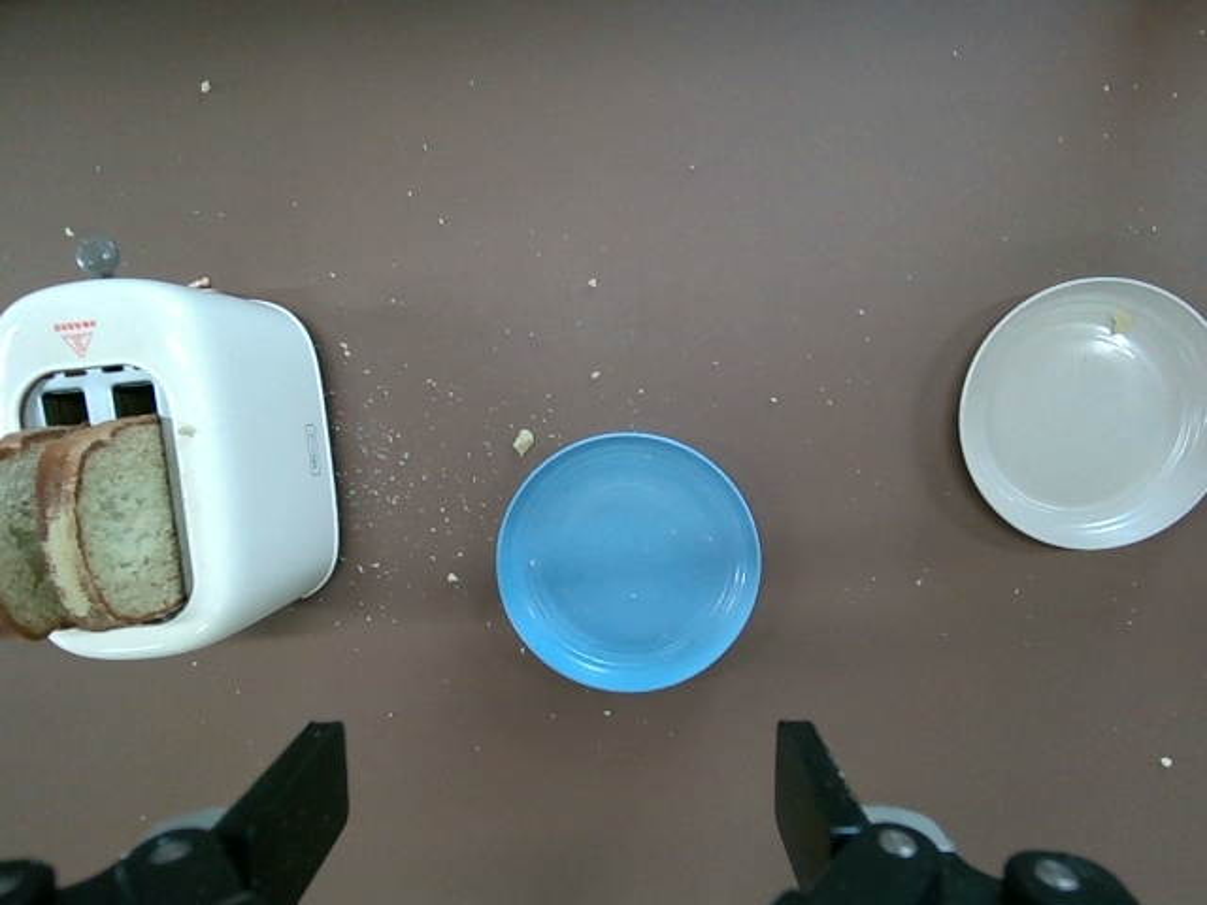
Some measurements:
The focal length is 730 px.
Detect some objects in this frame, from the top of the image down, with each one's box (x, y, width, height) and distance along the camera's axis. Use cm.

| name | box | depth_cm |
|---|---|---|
| white plate | [960, 277, 247, 272] | 53.8 |
| white toaster | [0, 279, 338, 381] | 43.3 |
| bread slice | [36, 415, 149, 215] | 36.9 |
| bread slice | [0, 428, 74, 211] | 37.0 |
| blue plate | [496, 434, 266, 258] | 56.4 |

